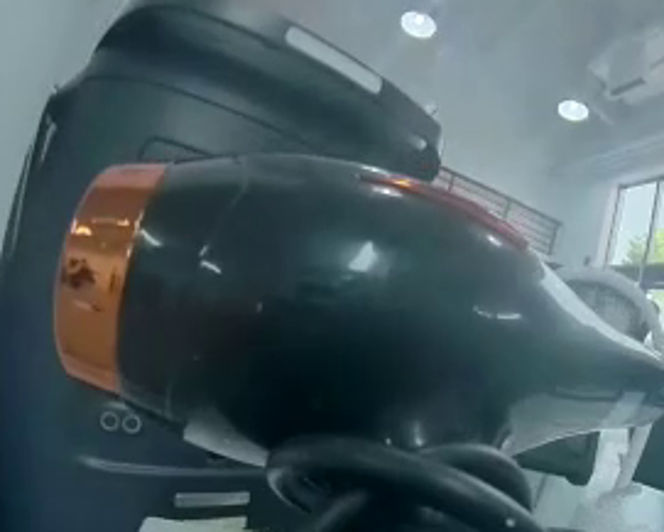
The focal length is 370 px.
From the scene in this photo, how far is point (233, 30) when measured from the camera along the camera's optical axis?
0.39 metres

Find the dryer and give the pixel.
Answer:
(341, 300)

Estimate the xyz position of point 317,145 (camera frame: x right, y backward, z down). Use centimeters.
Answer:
(-2.2, -49.4, -15.5)

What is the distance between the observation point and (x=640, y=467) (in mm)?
821

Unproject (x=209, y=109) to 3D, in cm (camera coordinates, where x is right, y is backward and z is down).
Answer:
(-14.3, -43.5, -18.0)

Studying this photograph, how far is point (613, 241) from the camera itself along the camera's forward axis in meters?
5.62

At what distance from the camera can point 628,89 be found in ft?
14.33

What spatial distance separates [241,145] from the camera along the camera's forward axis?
1.478ft

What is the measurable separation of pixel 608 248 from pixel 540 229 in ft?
4.47

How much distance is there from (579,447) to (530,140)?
22.218ft

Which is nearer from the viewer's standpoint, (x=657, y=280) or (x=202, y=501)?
(x=202, y=501)

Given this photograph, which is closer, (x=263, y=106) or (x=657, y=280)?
(x=263, y=106)

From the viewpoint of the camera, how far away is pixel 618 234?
5519 millimetres

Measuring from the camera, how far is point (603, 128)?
520.0 centimetres

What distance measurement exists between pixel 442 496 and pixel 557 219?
7.45 meters

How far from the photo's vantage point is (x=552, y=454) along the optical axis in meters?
0.85

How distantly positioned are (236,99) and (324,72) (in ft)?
0.34
